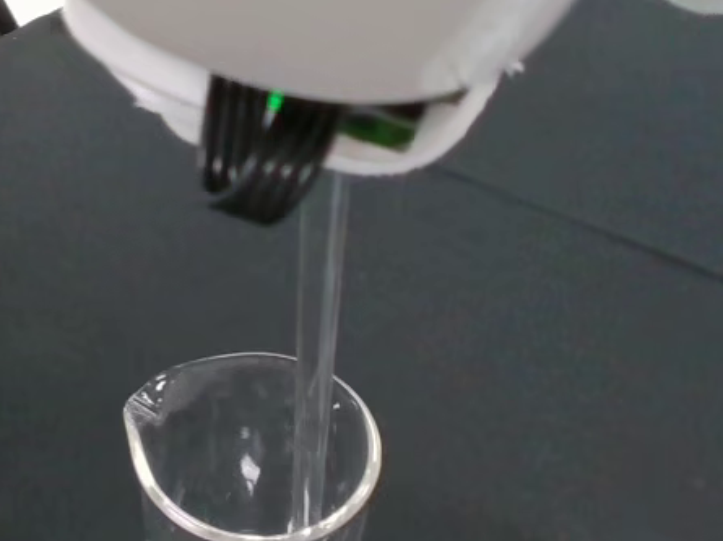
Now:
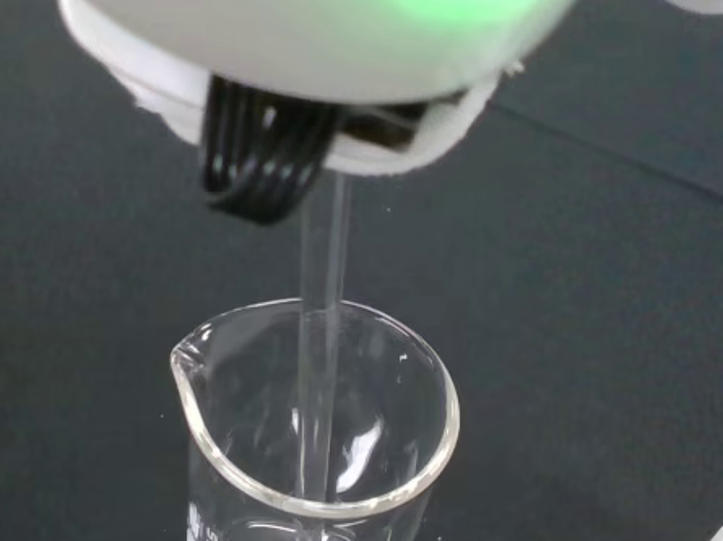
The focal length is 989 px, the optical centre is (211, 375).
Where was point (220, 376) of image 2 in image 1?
[170, 426]
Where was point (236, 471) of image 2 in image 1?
[180, 512]
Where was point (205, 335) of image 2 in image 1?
[159, 386]
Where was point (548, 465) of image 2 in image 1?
[501, 511]
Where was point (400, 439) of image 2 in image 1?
[334, 480]
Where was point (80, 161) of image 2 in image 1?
[76, 232]
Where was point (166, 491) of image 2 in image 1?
[139, 535]
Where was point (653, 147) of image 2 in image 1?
[618, 212]
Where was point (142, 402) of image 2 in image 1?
[121, 452]
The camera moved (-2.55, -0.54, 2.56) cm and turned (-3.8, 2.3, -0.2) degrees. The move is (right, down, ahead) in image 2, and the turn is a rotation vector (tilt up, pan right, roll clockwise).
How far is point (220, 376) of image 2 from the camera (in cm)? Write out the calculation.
Match in image 1: (170, 426)
Lens distortion: small
Corrected for the turn = (170, 426) rotated by (3.8, -2.3, 0.2) degrees = (130, 360)
Shift in x = 130 - 220 = -90 px
Pixels from centre = 130 - 211 = -81 px
Depth = (focal length · move right - pixels from centre · move ahead) / shift = (989 · (-2.55) - (-81) · 2.56) / (-90) = (-2521.95 - (-207.36)) / (-90) = -2314.59 / (-90) = 25.7 cm
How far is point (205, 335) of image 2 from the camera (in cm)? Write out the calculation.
Match in image 1: (159, 386)
Lens distortion: small
Corrected for the turn = (159, 386) rotated by (3.8, -2.3, 0.2) degrees = (119, 320)
Shift in x = 119 - 205 = -86 px
Pixels from centre = 119 - 211 = -92 px
Depth = (focal length · move right - pixels from centre · move ahead) / shift = (989 · (-2.55) - (-92) · 2.56) / (-86) = (-2521.95 - (-235.52)) / (-86) = -2286.43 / (-86) = 26.6 cm
